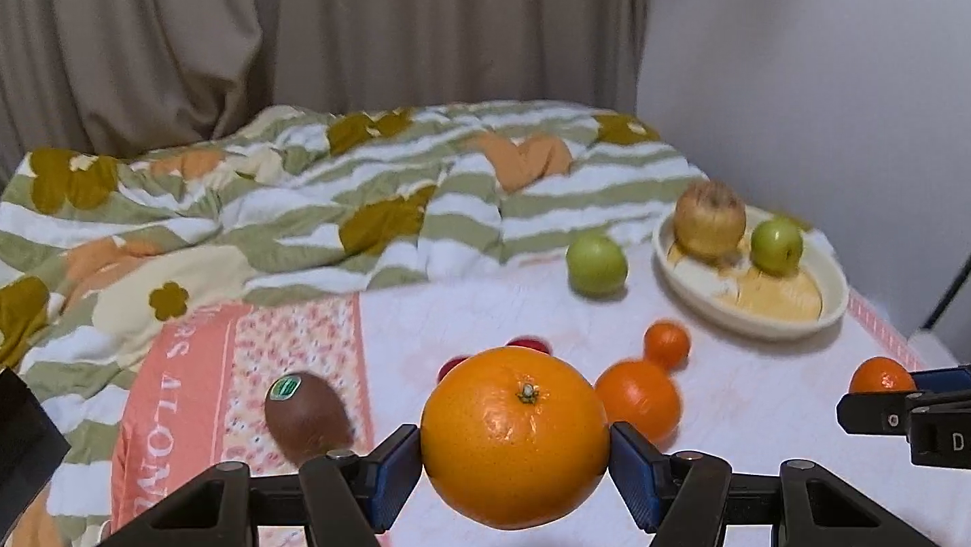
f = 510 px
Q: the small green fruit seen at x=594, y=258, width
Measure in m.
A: About 0.050 metres across.
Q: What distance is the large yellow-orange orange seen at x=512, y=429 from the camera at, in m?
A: 0.128 metres, roughly.
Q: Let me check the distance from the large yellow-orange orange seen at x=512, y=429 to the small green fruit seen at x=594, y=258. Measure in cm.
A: About 30.2 centimetres apart.
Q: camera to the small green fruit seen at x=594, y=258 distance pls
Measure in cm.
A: The depth is 41.2 centimetres.
